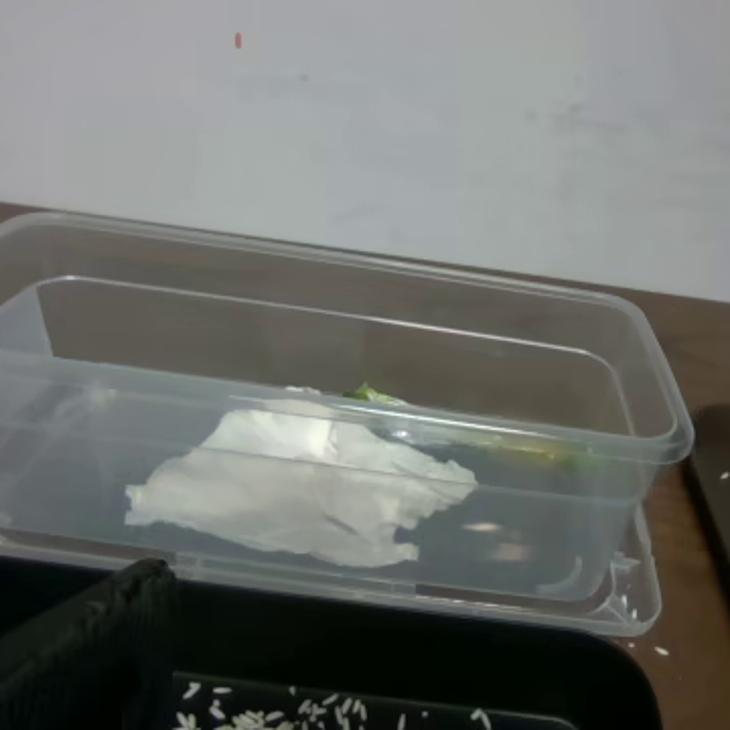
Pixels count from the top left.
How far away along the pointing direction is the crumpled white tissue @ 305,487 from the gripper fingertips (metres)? ~0.146 metres
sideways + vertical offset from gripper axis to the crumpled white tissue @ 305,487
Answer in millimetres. Left: 62 millimetres; down: 89 millimetres
